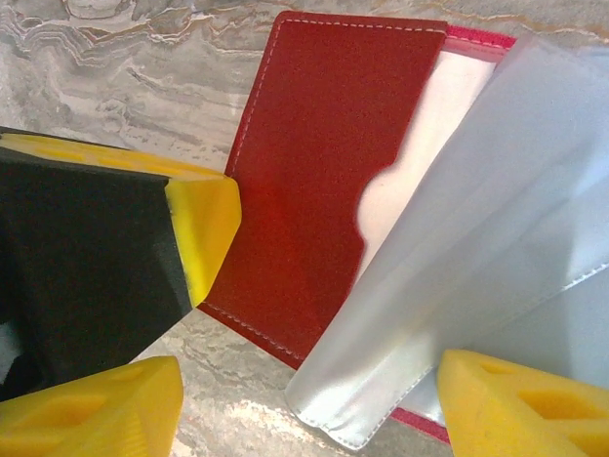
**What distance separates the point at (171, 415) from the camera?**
3.5 in.

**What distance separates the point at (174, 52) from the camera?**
6.0 in.

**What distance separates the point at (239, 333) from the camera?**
4.9 in.

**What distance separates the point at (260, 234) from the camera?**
4.9 in.

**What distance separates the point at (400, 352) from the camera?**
3.8 in.

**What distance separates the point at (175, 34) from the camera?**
6.0 in.

